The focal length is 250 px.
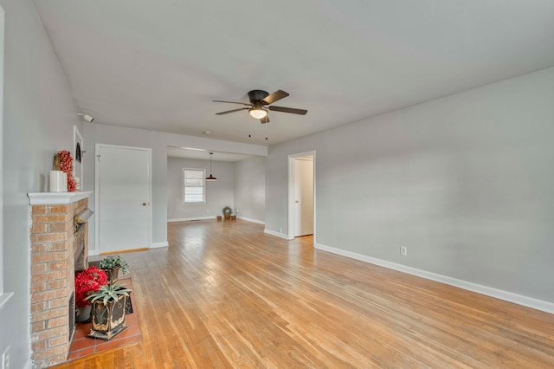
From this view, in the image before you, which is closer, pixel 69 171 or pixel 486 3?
pixel 486 3

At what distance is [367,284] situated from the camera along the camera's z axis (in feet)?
11.2

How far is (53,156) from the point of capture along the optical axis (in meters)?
2.44

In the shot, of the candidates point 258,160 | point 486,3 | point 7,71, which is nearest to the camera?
point 7,71

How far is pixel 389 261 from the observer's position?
161 inches

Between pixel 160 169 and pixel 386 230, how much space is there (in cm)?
476

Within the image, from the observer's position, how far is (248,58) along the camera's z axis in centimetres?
243

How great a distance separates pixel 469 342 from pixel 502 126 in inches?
96.3

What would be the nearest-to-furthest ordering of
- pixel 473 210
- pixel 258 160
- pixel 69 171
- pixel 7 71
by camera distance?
pixel 7 71
pixel 69 171
pixel 473 210
pixel 258 160

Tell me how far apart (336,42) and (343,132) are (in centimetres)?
287

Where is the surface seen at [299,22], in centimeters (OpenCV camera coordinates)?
(17, -126, 193)

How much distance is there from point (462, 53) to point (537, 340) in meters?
2.67

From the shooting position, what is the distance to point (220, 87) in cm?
311

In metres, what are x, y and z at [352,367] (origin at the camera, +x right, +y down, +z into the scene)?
(0.56, 1.35, 1.83)

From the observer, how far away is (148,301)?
9.55ft

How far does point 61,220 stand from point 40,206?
0.16 meters

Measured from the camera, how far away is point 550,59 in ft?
8.12

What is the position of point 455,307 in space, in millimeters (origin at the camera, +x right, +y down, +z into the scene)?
(1978, 1365, 2730)

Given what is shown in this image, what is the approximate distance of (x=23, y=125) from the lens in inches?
65.1

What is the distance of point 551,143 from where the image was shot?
8.66ft

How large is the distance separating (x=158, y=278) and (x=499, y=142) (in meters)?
4.85

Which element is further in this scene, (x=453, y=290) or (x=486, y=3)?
(x=453, y=290)

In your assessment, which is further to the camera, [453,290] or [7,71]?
[453,290]
